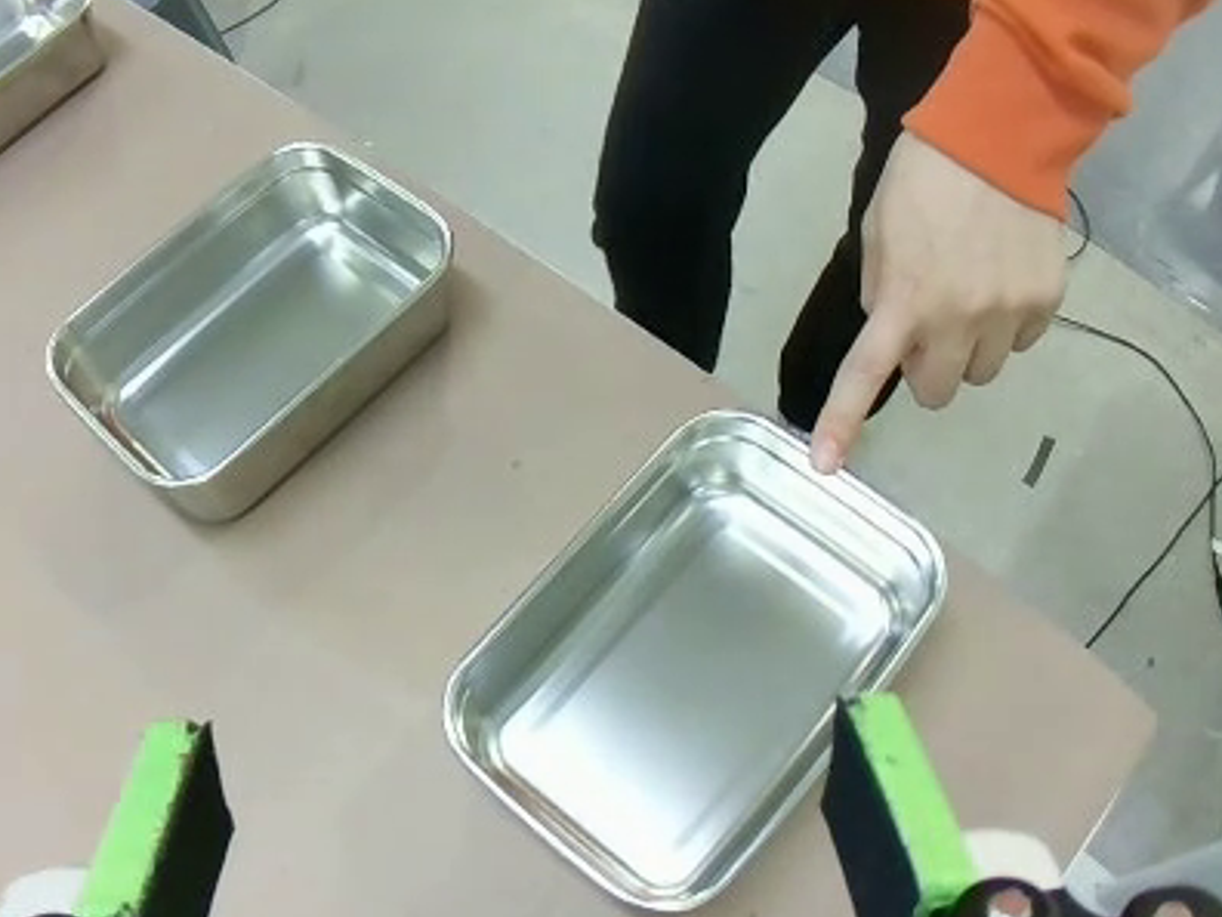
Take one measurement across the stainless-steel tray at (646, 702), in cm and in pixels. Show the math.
True size ≈ 18.6 cm
Edge pixels: (541, 831), (854, 482)
Apparent size = √((854 − 541)² + (831 − 482)²) = 469 px
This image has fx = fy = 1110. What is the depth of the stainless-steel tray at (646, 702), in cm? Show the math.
Depth = focal length × true size / apparent size = 1110 × 18.6 / 469 = 44.0 cm
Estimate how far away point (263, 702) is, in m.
0.466
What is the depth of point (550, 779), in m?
0.434
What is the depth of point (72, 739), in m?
0.466
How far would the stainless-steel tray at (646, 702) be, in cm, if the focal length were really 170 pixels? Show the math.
Depth = focal length × true size / apparent size = 170 × 18.6 / 469 = 6.7 cm
